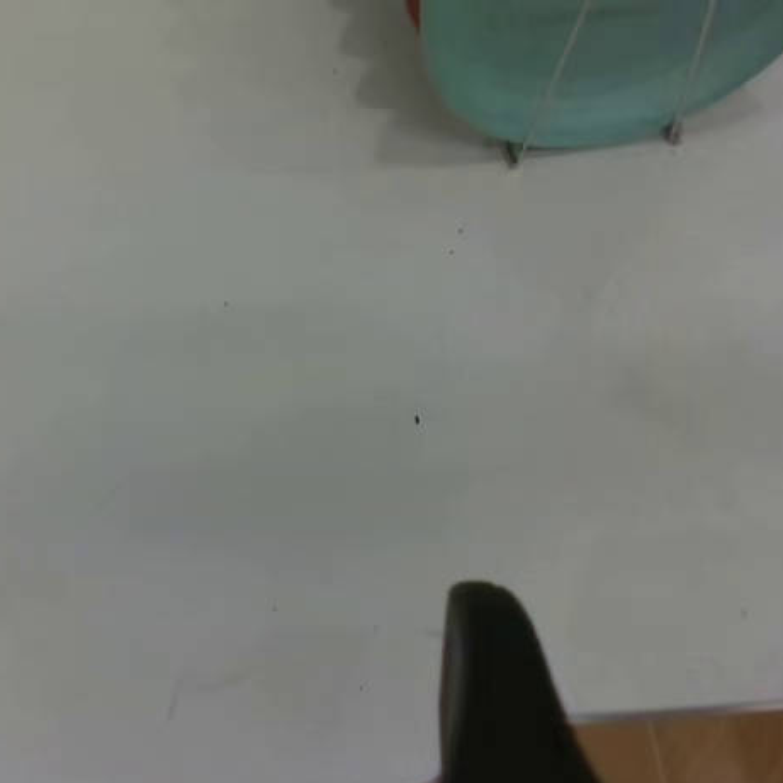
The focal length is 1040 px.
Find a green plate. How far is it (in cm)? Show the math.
Pixel: (591, 68)
Opposite edges: (432, 82), (746, 82)
Size in the image = 746 - 432 = 314 px
Real size: about 15.3 cm
Distance from the camera = focal length * real size / size in the image = 1040 * 15.3 / 314 = 50.7 cm
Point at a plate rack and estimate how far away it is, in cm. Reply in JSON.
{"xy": [512, 153], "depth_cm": 53.4}
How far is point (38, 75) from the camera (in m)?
0.570
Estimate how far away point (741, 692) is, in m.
0.410
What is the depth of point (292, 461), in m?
0.462
